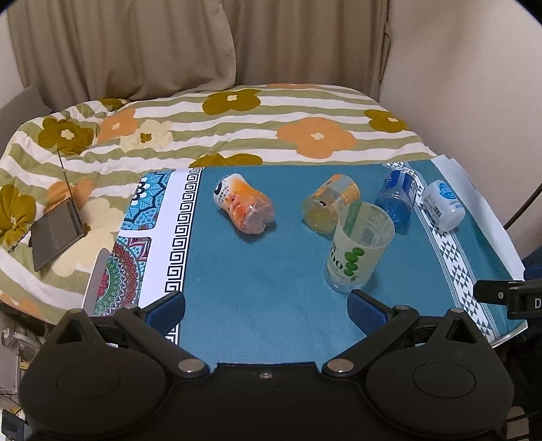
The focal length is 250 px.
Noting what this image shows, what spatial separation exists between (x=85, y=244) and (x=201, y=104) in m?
0.807

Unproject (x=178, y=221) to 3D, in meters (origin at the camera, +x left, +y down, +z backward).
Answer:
(0.143, -0.021, -0.393)

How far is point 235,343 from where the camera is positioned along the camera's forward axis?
0.279 m

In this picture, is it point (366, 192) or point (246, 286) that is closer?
point (246, 286)

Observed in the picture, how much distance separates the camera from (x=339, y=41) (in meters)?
1.132

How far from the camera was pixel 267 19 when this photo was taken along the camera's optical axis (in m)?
1.004

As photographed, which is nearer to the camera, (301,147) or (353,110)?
(301,147)

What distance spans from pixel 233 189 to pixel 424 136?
3.735 ft

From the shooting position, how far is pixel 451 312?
82mm

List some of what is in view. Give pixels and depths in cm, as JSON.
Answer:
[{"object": "teal cloth", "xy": [257, 271], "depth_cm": 33.9}, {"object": "laptop", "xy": [58, 227], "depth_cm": 61.8}, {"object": "flowered blanket", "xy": [237, 126], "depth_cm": 91.9}, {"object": "translucent pale-green cup", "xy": [357, 249], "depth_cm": 24.3}]

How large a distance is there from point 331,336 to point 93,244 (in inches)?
25.40

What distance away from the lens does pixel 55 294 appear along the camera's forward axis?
51.8 centimetres

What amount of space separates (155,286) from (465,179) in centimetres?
62.0

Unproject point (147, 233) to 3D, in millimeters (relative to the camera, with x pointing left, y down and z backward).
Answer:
(192, -1, -377)

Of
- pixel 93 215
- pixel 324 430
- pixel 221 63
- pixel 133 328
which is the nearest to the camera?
pixel 324 430

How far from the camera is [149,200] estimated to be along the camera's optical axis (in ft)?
1.386

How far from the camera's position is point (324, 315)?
0.300m

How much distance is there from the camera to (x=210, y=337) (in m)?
0.283
